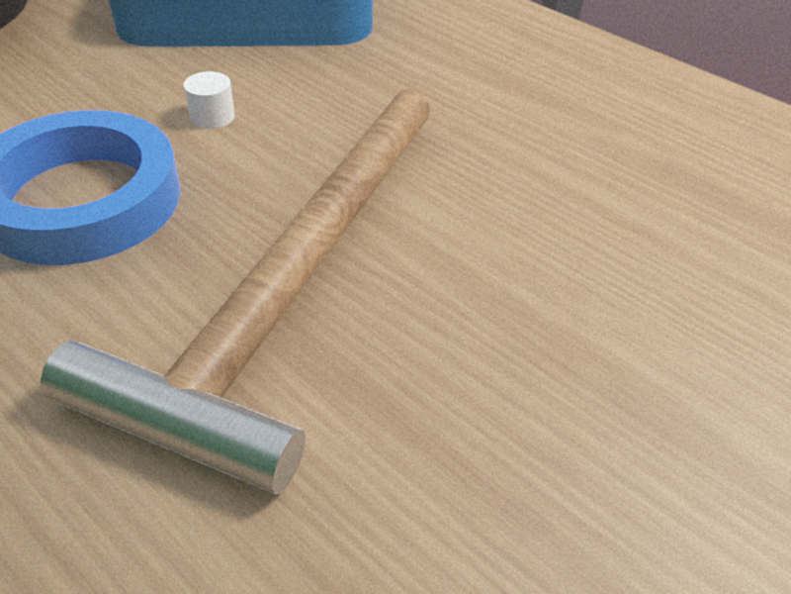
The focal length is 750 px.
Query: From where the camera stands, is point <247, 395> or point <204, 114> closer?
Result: Point <247, 395>
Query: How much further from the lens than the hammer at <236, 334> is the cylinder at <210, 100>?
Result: ~13.8 cm
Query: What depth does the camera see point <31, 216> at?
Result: ~37.7 cm
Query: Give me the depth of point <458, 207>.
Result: ~43.2 cm
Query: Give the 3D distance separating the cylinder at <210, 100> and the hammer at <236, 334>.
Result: ~20.0 cm
